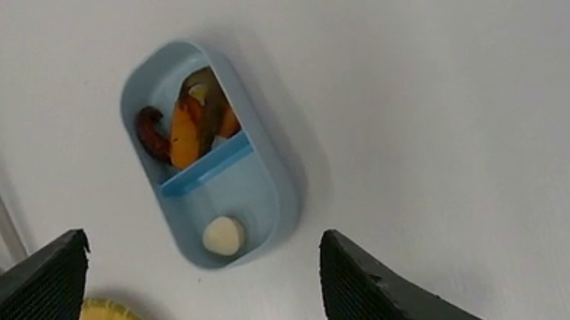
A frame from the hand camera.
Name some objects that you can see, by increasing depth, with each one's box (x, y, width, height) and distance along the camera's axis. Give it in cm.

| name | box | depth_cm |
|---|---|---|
| white round object | [203, 216, 42, 41] | 46.3 |
| blue divided container | [120, 41, 178, 229] | 47.7 |
| orange toy vegetable | [170, 97, 31, 73] | 48.1 |
| brown toy sausage | [135, 106, 35, 58] | 49.3 |

